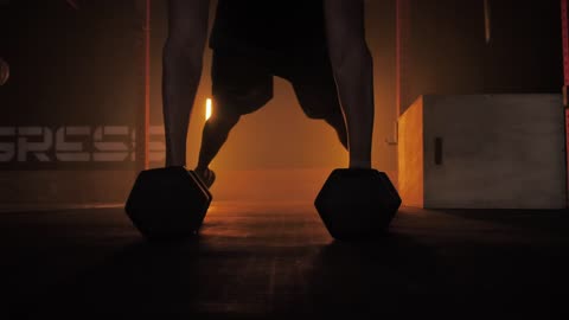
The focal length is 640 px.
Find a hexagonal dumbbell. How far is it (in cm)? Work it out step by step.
Position in the image: (357, 203)
Edges: (317, 209), (400, 198)
Apparent span = sqrt((400 - 317)^2 + (209 - 198)^2) = 84 px
Actual span: about 17.0 cm
Distance from the camera = focal length * actual span / apparent span = 640 * 17.0 / 84 = 129.5 cm
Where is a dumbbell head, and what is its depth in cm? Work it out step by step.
Position in the image: (167, 203)
Edges: (125, 208), (210, 198)
Apparent span = sqrt((210 - 125)^2 + (208 - 198)^2) = 86 px
Actual span: about 17.7 cm
Distance from the camera = focal length * actual span / apparent span = 640 * 17.7 / 86 = 131.7 cm
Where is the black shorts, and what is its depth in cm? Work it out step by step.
Position in the image: (257, 82)
Edges: (211, 77), (336, 88)
Apparent span = sqrt((336 - 211)^2 + (88 - 77)^2) = 125 px
Actual span: about 36.3 cm
Distance from the camera = focal length * actual span / apparent span = 640 * 36.3 / 125 = 185.9 cm
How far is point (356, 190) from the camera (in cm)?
129.3
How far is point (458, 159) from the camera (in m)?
2.451
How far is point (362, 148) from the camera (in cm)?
139.4
